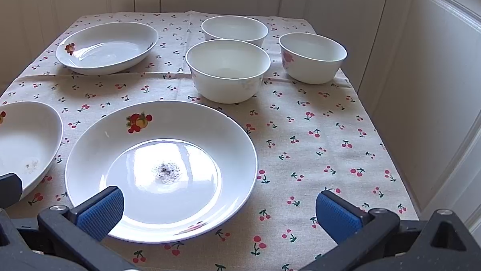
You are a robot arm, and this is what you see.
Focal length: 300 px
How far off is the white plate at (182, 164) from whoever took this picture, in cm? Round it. Estimated at 29 centimetres.
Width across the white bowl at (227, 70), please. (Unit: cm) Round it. Best guess: 10 centimetres.
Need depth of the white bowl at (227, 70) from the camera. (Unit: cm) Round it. Roughly 42 centimetres.
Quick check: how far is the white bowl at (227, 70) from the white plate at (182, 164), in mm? Just about 180 millimetres.
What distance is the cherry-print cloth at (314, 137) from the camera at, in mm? 345 millimetres from the camera.
